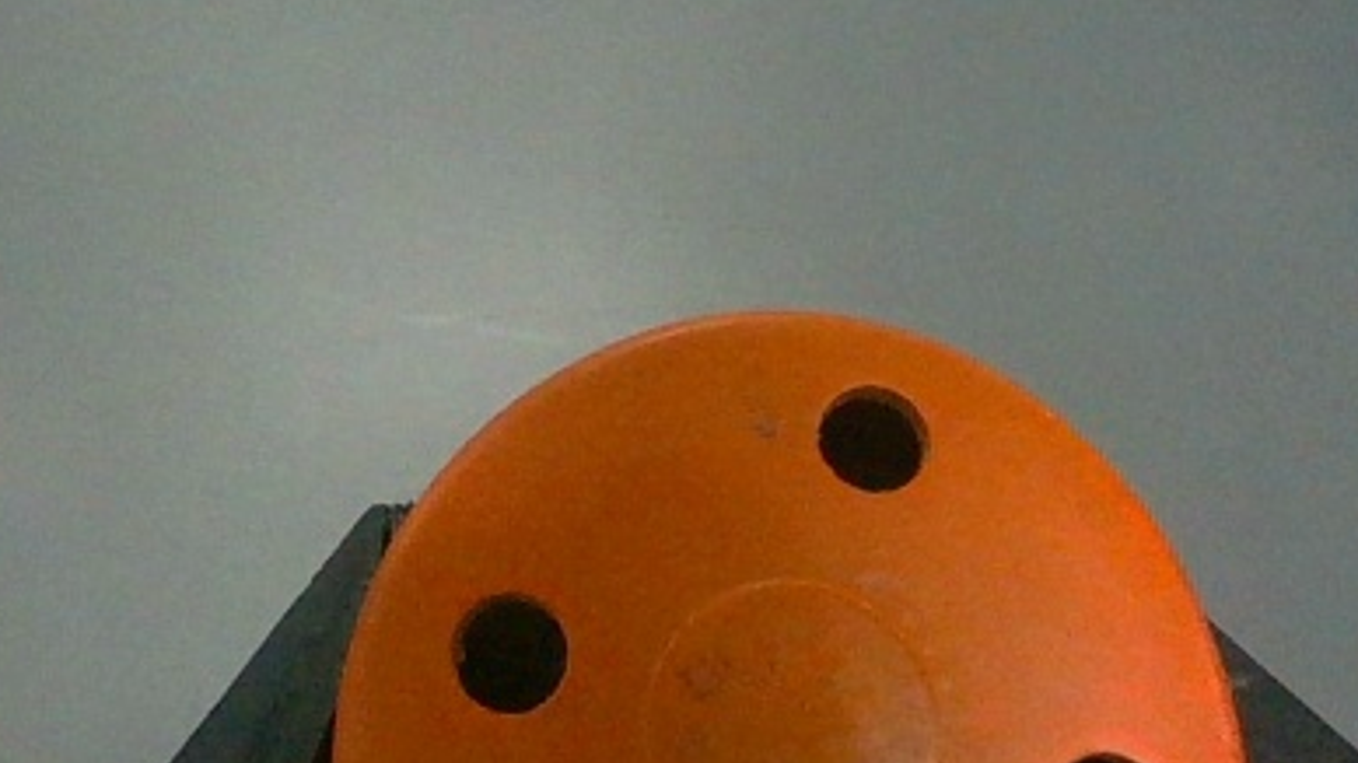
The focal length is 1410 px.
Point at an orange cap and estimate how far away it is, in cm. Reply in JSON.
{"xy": [785, 705], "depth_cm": 6.9}
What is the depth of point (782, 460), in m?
0.073
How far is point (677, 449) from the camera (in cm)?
7.3
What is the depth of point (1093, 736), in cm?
6.9
